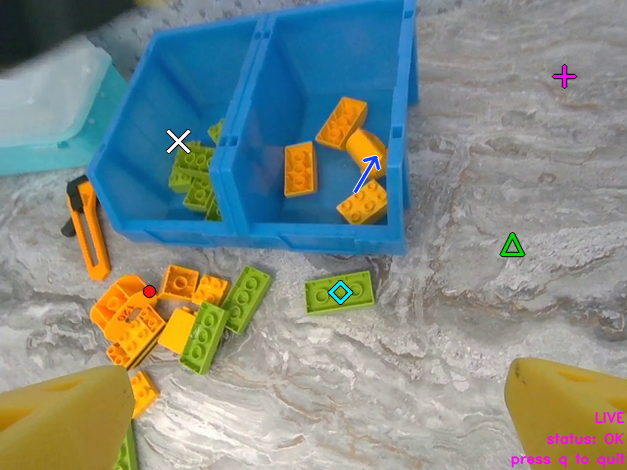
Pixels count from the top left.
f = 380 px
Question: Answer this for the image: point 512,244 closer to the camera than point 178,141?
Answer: yes

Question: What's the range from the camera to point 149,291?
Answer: Maybe 15.7 in.

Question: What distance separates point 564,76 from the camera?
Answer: That's 15.8 in.

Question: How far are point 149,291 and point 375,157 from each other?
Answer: The distance is about 10.7 in.

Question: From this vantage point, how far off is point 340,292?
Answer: The camera is 14.1 in from point 340,292.

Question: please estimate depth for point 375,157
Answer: I'd estimate 15.0 in.

